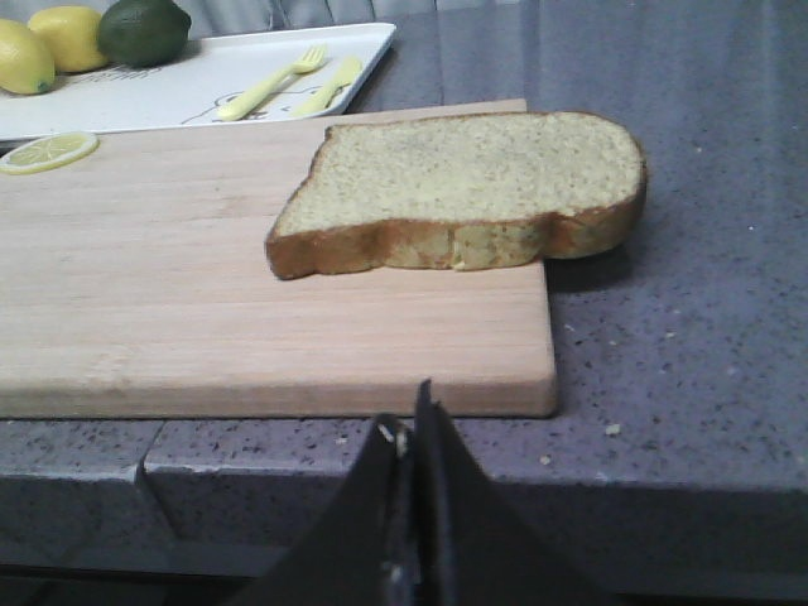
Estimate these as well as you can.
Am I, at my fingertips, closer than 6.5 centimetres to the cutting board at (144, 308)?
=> No.
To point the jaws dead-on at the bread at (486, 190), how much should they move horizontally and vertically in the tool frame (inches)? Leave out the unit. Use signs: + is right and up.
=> +1.2, +0.8
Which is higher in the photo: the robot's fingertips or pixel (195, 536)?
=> The robot's fingertips.
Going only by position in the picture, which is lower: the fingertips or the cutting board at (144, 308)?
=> The fingertips.
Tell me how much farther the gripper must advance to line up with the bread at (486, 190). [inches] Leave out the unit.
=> 5.7
